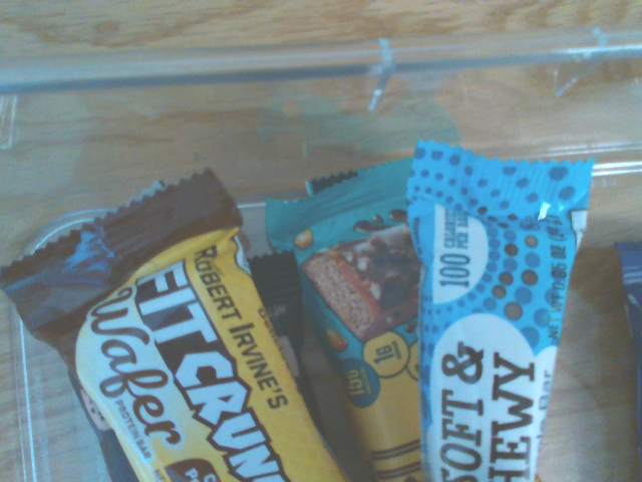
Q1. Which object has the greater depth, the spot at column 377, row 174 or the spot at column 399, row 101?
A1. the spot at column 399, row 101

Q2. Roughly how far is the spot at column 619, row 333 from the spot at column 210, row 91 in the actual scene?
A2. 0.144 m

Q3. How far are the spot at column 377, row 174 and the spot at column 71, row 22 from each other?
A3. 0.098 m

